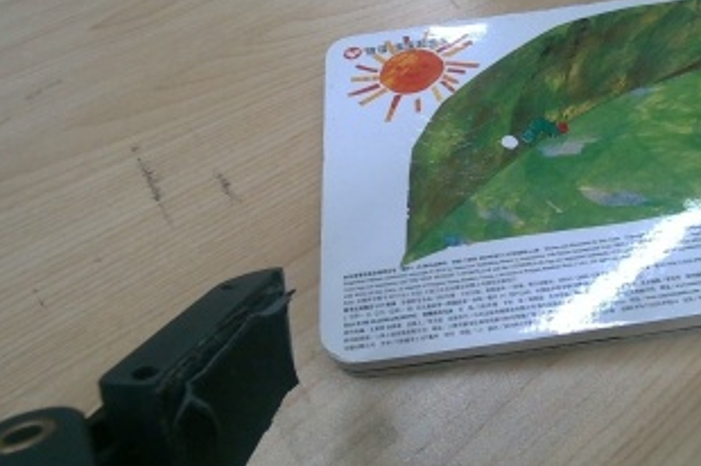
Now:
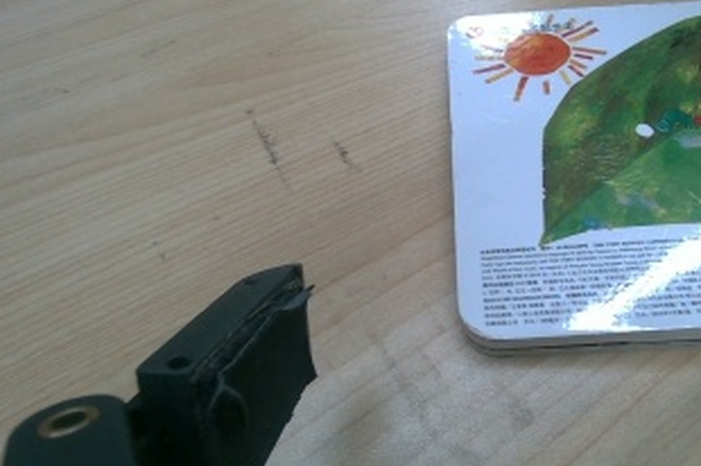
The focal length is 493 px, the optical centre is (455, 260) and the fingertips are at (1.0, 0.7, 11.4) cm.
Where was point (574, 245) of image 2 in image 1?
[434, 263]
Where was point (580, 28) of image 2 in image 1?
[455, 42]
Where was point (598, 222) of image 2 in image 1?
[458, 239]
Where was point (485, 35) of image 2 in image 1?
[362, 55]
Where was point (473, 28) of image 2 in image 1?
[351, 48]
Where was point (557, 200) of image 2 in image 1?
[420, 219]
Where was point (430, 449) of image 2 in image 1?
out of view
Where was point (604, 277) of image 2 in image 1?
[460, 293]
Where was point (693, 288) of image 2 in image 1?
[544, 297]
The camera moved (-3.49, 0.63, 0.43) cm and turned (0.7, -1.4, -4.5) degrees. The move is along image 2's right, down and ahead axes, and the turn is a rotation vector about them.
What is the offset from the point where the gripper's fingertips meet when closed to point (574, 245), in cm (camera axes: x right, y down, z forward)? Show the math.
In image 1: (434, 263)
Lens distortion: small
Without the rotation = (434, 263) rotated by (-0.7, 1.4, 4.5) degrees = (446, 268)
Parallax in x = 446 − 574 = -128 px
Pixels from centre = 446 − 455 = -9 px
Depth = (focal length × move right − pixels from centre × move ahead) / parallax = (493 × (-3.49) − (-9) × 0.43) / (-128) = (-1720.57 − (-3.87)) / (-128) = -1716.7 / (-128) = 13.4 cm
Right of the camera = (x − centre x) × depth / focal length = (574 − 455) × 13.4 / 493 = 3.2 cm
Down from the camera = (y − centre y) × depth / focal length = (245 − 260) × 13.4 / 493 = -0.4 cm
Offset = (right, down, depth) − fingertips = (3.2, -0.4, 13.4) − (1.0, 0.7, 11.4) = (2.2, -1.1, 2.0) cm
Would closing now pinch that exact spot? no
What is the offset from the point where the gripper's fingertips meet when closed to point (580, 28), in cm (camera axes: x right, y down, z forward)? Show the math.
In image 1: (455, 42)
Lens distortion: small
Without the rotation = (455, 42) rotated by (-0.7, 1.4, 4.5) degrees = (484, 50)
Parallax in x = 484 − 580 = -96 px
Pixels from centre = 484 − 455 = 29 px
Depth = (focal length × move right − pixels from centre × move ahead) / parallax = (493 × (-3.49) − 29 × 0.43) / (-96) = (-1720.57 − 12.47) / (-96) = -1733.04 / (-96) = 18.1 cm
Right of the camera = (x − centre x) × depth / focal length = (580 − 455) × 18.1 / 493 = 4.6 cm
Down from the camera = (y − centre y) × depth / focal length = (28 − 260) × 18.1 / 493 = -8.5 cm
Offset = (right, down, depth) − fingertips = (4.6, -8.5, 18.1) − (1.0, 0.7, 11.4) = (3.6, -9.2, 6.7) cm
Would closing now pinch that exact spot? no
